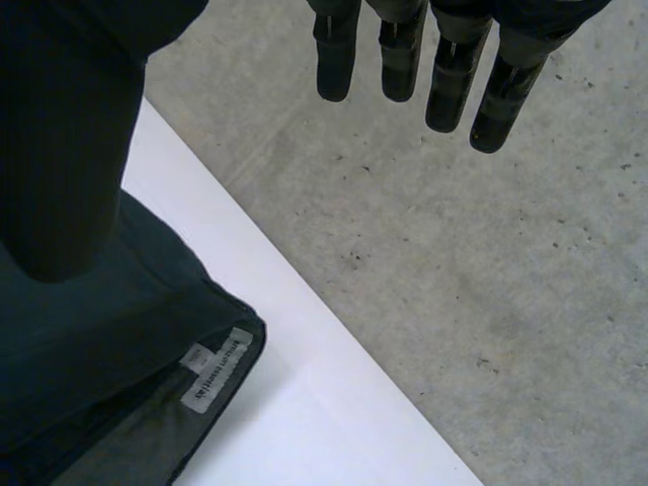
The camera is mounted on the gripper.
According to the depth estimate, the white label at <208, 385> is 26.3 cm from the camera.
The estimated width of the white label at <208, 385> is 1.8 cm.
